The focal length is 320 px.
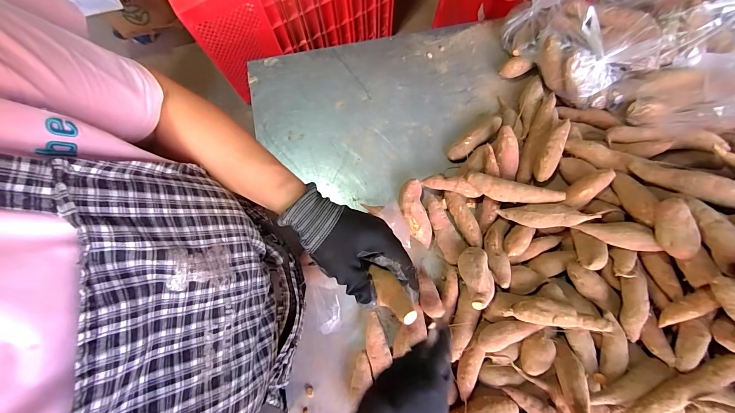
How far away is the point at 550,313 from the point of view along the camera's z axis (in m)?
0.442

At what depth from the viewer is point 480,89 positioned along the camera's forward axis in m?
0.627

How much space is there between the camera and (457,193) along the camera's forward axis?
547 millimetres

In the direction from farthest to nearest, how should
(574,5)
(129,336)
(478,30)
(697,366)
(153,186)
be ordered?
(478,30), (574,5), (697,366), (153,186), (129,336)

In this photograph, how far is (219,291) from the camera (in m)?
0.267

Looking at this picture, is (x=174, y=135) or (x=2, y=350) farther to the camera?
(x=174, y=135)

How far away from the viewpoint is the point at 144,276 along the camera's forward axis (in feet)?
0.724

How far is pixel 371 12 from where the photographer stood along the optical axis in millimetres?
1370

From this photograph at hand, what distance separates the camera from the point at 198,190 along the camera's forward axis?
0.912ft

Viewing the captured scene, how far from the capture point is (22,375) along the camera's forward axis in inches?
6.53

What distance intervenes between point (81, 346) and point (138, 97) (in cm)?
20.1

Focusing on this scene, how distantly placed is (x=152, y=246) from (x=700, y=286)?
1.956 ft

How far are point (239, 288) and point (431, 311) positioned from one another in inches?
12.64

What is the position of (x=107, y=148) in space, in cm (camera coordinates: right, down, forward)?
(-17.7, -3.9, 21.6)

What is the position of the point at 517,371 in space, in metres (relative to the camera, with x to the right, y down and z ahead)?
(0.226, 0.249, 0.477)

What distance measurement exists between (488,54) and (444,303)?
19.31 inches

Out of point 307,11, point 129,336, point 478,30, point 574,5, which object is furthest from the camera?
point 307,11

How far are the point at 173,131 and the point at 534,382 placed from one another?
0.570 m

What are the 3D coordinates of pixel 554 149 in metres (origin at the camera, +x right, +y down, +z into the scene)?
(0.294, -0.090, 0.499)

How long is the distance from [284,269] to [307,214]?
0.179 meters

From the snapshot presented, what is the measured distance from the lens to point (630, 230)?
434 millimetres

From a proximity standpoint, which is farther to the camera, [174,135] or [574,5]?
[574,5]
